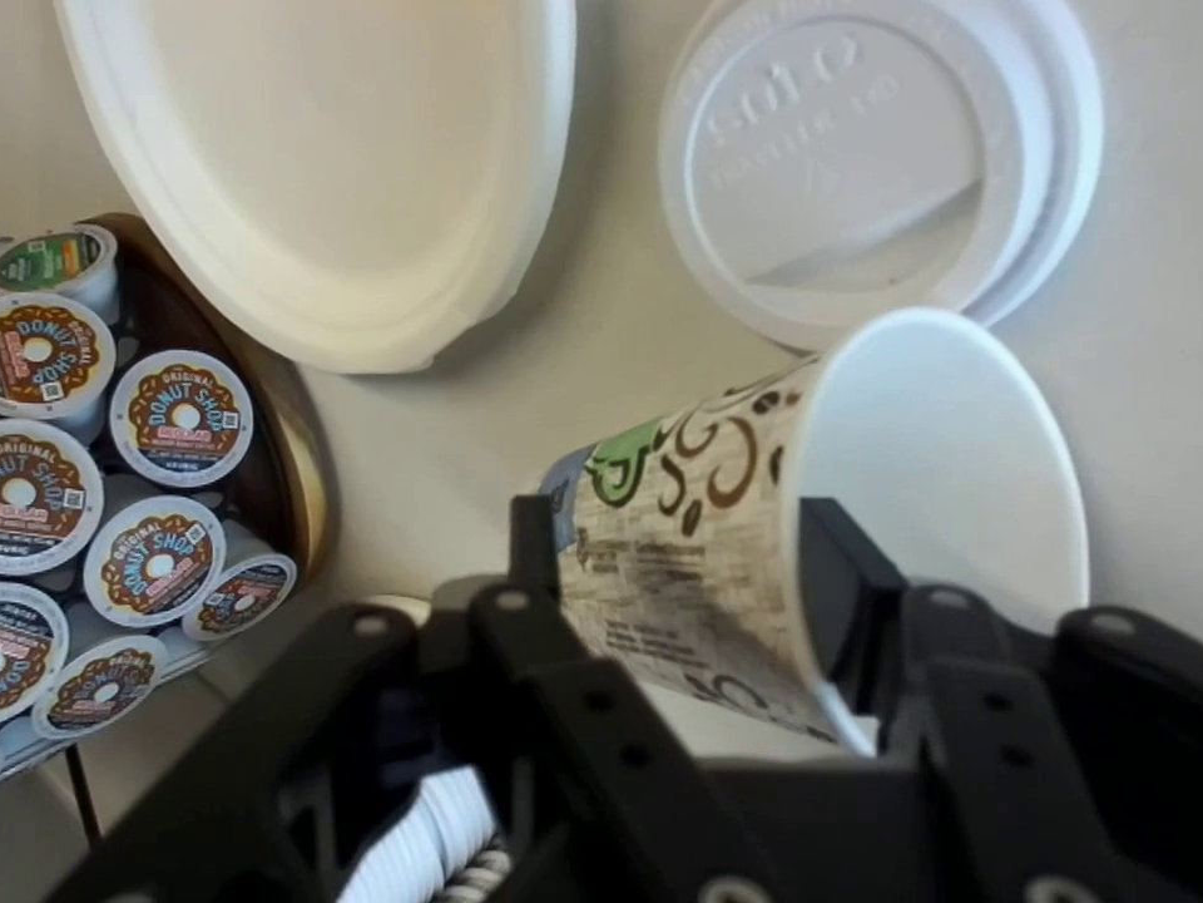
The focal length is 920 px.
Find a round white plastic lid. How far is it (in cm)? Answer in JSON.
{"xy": [181, 399], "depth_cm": 33.9}
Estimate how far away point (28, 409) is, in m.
0.310
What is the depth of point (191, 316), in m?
0.366
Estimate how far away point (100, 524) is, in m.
0.317
